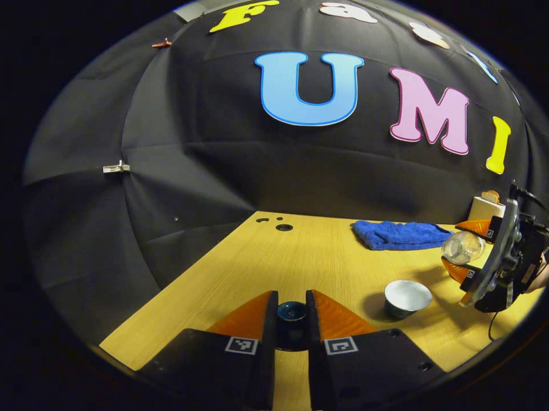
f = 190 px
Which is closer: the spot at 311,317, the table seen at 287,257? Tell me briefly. Looks like the spot at 311,317.
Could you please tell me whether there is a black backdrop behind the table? Yes, there is.
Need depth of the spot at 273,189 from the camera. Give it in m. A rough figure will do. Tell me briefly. Somewhere near 0.63 metres.
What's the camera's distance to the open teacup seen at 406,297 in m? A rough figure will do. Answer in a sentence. It's roughly 0.19 metres from the lens.
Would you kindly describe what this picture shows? A fisheye view shows a gripper with orange fingers over a wooden table holding a small bowl or cup and a crumpled blue cloth, with another gripper at the right and colorful letters on a dark backdrop.
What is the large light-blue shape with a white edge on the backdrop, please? A letter U.
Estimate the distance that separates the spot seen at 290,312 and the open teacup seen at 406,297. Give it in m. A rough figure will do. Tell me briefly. Best guess: 0.22 metres.
